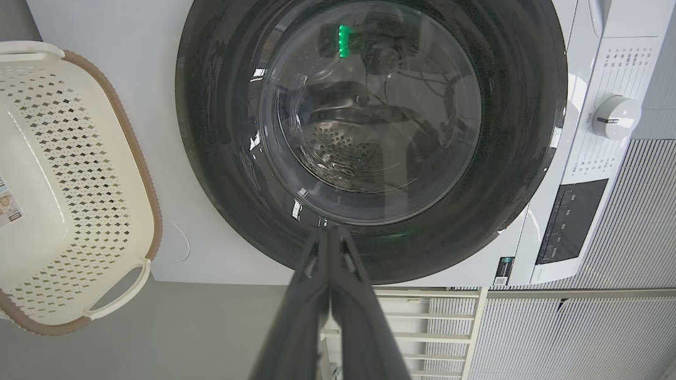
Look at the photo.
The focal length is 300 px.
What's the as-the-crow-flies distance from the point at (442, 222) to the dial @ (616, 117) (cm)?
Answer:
22.9 cm
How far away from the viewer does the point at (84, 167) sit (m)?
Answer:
0.407 m
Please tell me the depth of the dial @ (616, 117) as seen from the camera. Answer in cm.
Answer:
32.6 cm
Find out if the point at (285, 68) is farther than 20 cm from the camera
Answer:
yes
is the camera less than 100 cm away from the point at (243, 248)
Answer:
yes
